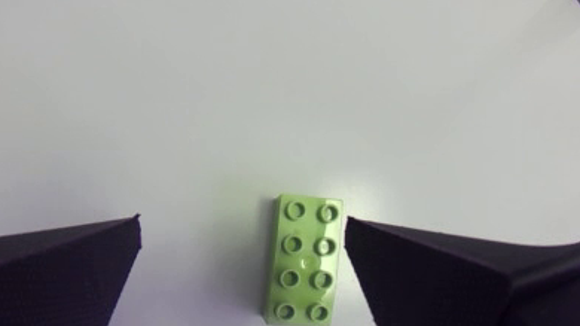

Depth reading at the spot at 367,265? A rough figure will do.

Its depth is about 10 centimetres.

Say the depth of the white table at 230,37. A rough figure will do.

Maybe 19 centimetres.

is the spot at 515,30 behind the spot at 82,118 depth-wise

Yes.

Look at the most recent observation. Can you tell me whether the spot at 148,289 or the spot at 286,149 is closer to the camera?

The spot at 148,289, it seems.

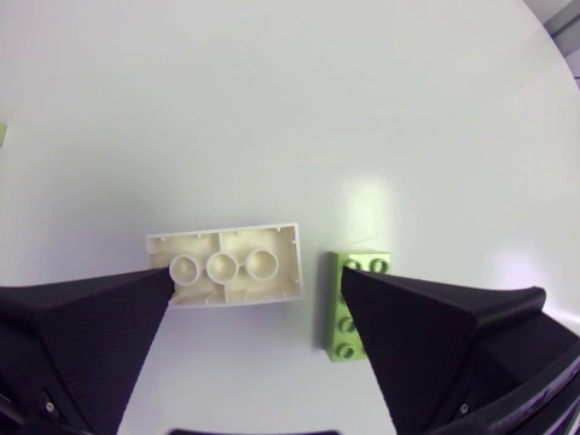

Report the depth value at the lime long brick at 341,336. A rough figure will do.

Roughly 14 centimetres.

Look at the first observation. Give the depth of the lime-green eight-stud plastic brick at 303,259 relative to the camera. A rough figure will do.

Its depth is about 15 centimetres.

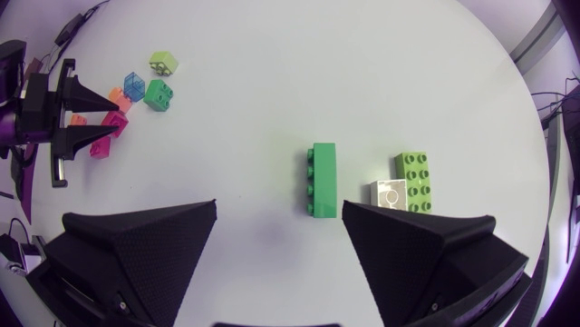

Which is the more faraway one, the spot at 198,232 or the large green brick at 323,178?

That would be the large green brick at 323,178.

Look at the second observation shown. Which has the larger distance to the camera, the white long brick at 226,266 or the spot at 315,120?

That would be the spot at 315,120.

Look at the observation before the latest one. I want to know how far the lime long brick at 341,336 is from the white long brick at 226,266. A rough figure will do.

It comes to 8 centimetres.

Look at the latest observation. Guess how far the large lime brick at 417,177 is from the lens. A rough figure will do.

About 17 centimetres.

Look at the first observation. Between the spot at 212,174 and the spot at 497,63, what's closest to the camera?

Closer: the spot at 212,174

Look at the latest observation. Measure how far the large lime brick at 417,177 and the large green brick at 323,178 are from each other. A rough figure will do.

The distance is about 10 centimetres.

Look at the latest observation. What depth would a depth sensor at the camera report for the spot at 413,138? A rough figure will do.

Estimated at 20 centimetres.

